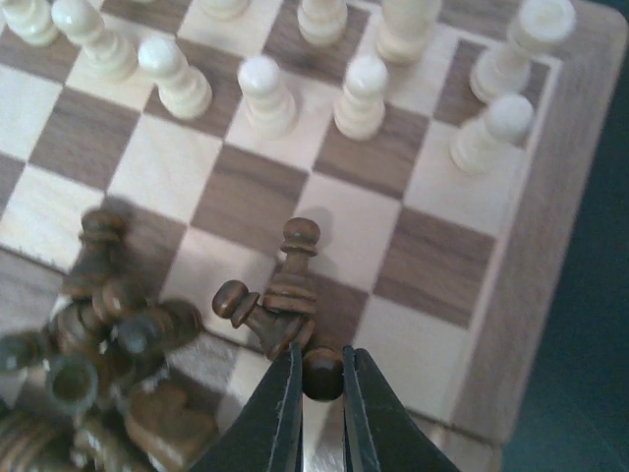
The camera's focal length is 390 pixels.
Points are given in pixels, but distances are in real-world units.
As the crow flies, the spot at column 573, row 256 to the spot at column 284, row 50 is 13 centimetres.
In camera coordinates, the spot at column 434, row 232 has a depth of 12 centimetres.
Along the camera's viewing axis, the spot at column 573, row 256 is 14 centimetres out.
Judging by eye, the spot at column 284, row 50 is 13 centimetres from the camera.
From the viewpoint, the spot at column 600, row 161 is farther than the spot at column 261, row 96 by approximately 4 centimetres.
